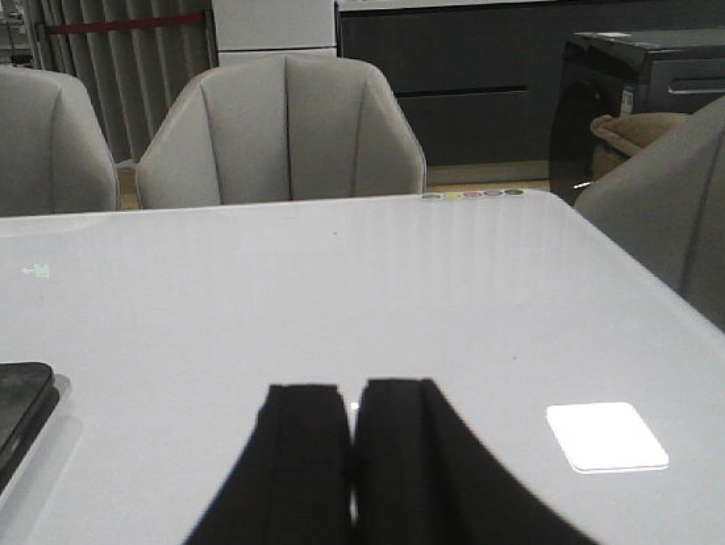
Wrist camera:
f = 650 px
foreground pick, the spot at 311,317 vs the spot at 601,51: The spot at 311,317
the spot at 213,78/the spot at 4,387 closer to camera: The spot at 4,387
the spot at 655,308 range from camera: 566 mm
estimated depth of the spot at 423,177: 1026 mm
